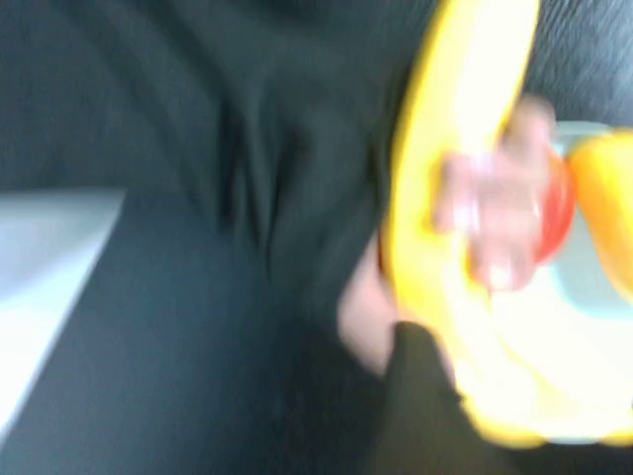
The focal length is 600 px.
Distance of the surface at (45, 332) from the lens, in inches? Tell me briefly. Along the camera's viewing axis, the surface at (45, 332) is 20.6 in out.
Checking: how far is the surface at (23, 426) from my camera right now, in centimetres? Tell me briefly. From the lens, the surface at (23, 426) is about 53.9 cm away.
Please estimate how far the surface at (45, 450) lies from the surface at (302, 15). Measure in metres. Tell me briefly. Going straight from the surface at (45, 450) to the surface at (302, 15) covers 0.426 m.
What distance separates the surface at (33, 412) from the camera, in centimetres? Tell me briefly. Seen from the camera, the surface at (33, 412) lies at a depth of 53.4 cm.
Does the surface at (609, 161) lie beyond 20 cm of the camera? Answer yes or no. Yes.
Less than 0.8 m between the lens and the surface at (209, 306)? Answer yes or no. Yes.
